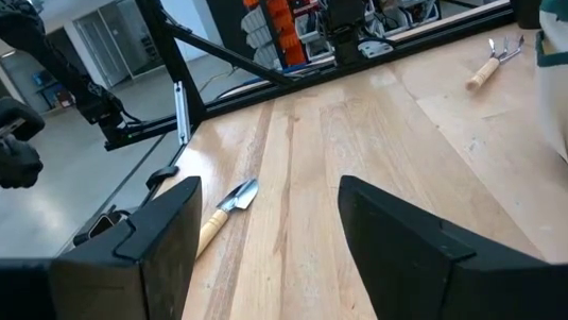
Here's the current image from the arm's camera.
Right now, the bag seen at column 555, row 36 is 29.3 cm from the gripper tips.
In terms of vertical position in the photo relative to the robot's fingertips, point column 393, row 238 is further down.
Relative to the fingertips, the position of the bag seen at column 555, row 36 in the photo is higher.
